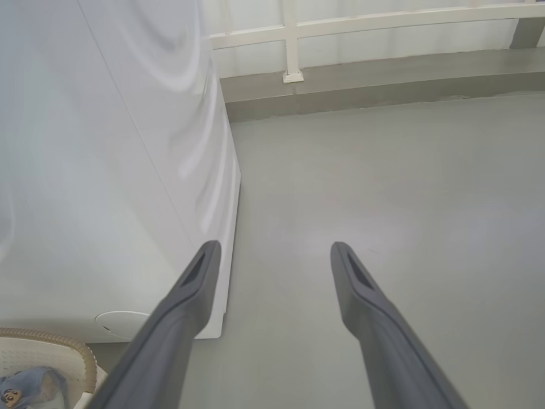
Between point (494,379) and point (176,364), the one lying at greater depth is point (494,379).
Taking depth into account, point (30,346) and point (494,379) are 59.3 cm apart.
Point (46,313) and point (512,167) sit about 92.0 cm from each other.
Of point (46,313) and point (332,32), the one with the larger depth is point (332,32).
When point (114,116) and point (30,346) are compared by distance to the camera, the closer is point (114,116).
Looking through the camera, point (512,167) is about 63.0 cm away.
